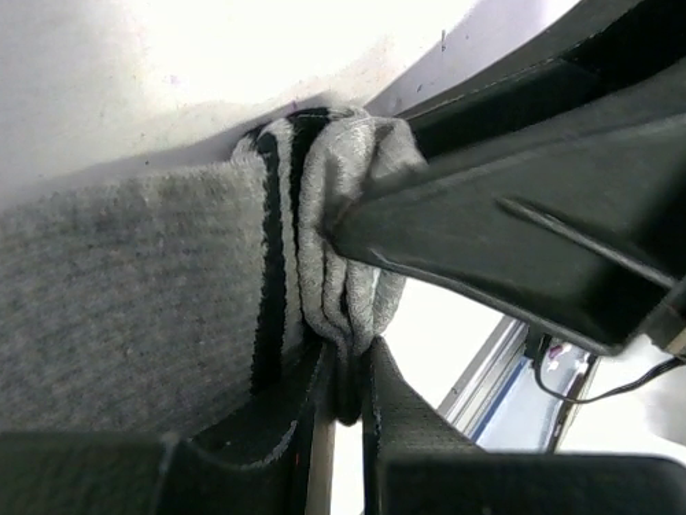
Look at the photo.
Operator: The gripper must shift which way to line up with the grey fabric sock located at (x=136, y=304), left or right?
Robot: left
